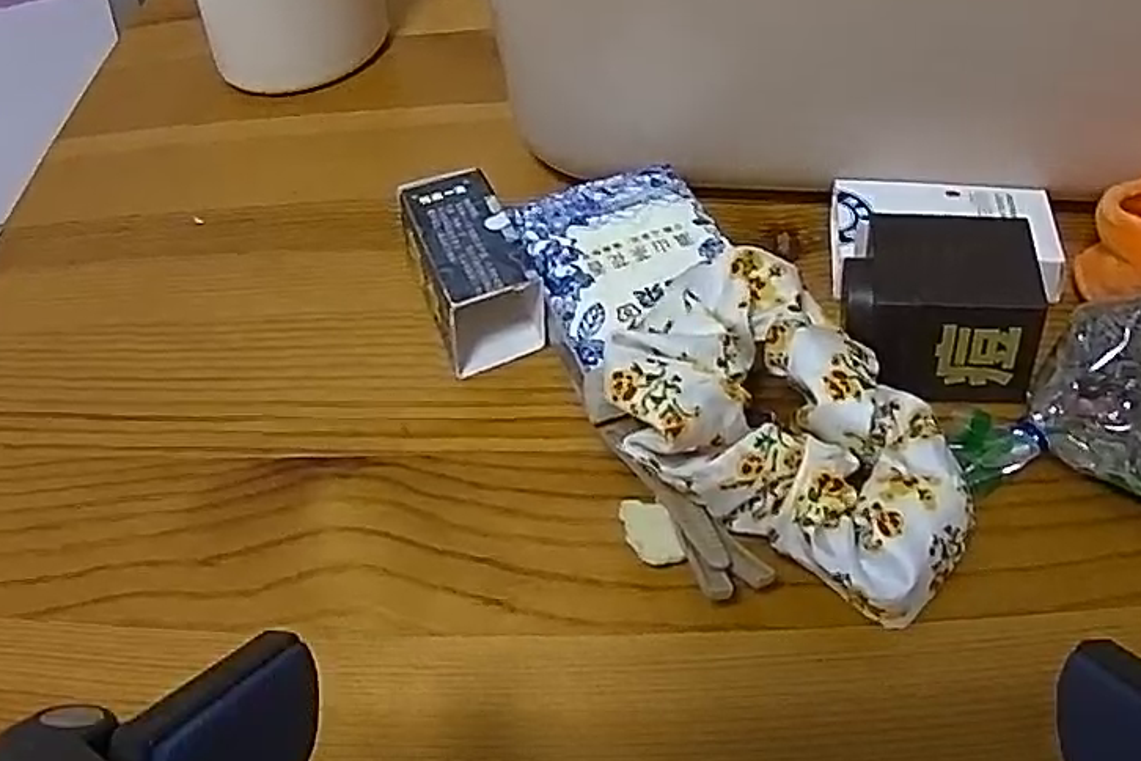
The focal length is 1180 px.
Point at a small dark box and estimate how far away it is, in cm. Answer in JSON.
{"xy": [464, 271], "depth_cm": 27.5}
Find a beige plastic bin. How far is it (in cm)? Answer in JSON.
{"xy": [975, 3], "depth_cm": 26.5}
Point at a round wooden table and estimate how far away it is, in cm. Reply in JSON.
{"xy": [377, 538], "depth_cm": 25.1}
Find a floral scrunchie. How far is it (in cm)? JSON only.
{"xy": [802, 459], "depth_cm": 23.3}
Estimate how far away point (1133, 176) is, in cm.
30.4
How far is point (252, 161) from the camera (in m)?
0.35
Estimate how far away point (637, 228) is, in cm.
28.5
